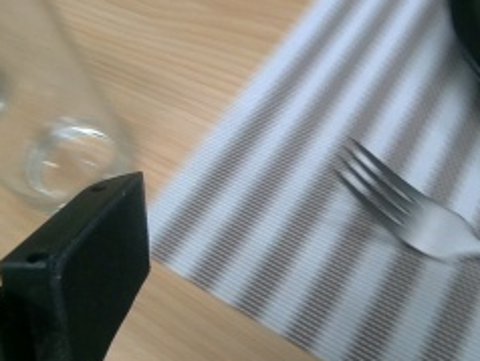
> Check whether the width of the fork at (x=426, y=224) is under 1 centimeter. Write 1 for yes and 0 for no.
0
> Length of the fork at (x=426, y=224) (longest side)? In cm, please.
6.8 centimeters
> distance from camera to the fork at (x=426, y=224)? In cm, please.
18.2 centimeters
> what's the real distance the striped placemat at (x=267, y=234) to the fork at (x=426, y=224)
In cm, please.
6.7 centimeters
